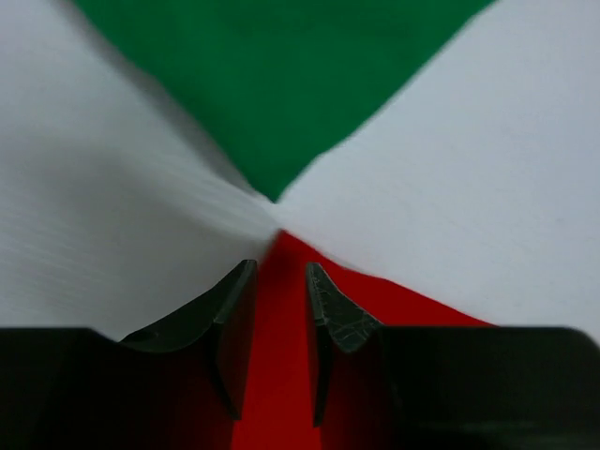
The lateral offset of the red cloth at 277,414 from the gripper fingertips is 0.003 m left.
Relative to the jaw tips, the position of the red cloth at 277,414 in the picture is lower.
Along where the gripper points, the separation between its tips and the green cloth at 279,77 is 0.038 m.
